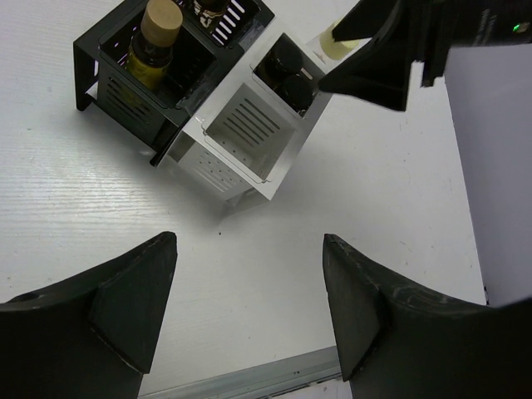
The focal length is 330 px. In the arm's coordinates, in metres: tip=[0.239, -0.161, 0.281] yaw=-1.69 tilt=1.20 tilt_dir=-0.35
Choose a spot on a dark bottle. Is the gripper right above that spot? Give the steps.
Dark bottle: at (150, 54)
Spot straight below the gripper: (139, 266)
Error right in the picture ≈ -0.032 m, ignoring height (the point only appears right of the landing spot because of the viewpoint)
Error up in the picture ≈ 0.173 m
Picture right, in the arm's axes = (cos(yaw), sin(yaw)) = (cos(-1.69), sin(-1.69)) = (-0.119, -0.993)
Picture up, in the arm's axes = (-sin(yaw), cos(yaw)) = (0.993, -0.119)
Move = error right × picture right + error up × picture up = -0.032 × (-0.119, -0.993) + 0.173 × (0.993, -0.119) = (0.176, 0.011) m
New position = tip + move = (0.239, -0.161) + (0.176, 0.011) = (0.415, -0.150) m
Distance to move = √(0.176² + 0.011²) = 0.176 m
Lined up (within 0.02 m)? 0.176 ≥ 0.02, so no
